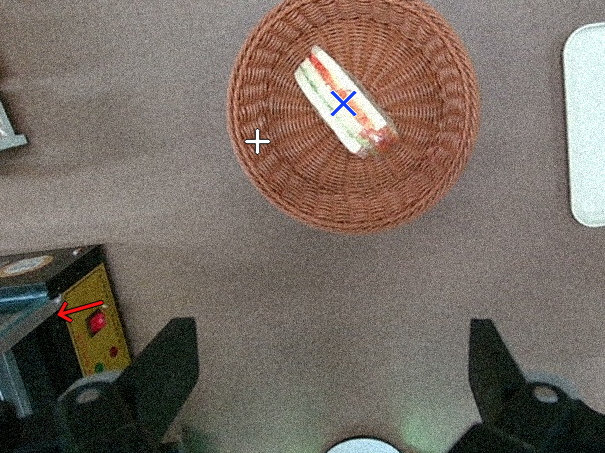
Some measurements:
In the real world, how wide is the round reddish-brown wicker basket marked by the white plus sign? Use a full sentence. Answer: For the round reddish-brown wicker basket marked by the white plus sign, the width is 289 millimeters.
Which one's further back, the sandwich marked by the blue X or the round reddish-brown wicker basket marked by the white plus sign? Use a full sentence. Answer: Measured from the camera, the farther of the sandwich marked by the blue X and the round reddish-brown wicker basket marked by the white plus sign is the round reddish-brown wicker basket.
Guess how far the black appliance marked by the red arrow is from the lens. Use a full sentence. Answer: From the look of it, the black appliance marked by the red arrow is 519 millimeters from the camera.
